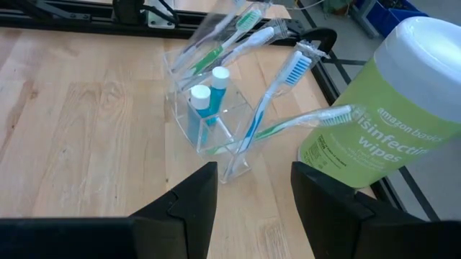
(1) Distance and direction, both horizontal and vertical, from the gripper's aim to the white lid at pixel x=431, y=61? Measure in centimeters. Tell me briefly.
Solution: The offset is 13.8 cm right and 4.4 cm up.
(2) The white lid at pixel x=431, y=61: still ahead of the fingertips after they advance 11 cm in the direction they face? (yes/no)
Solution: No
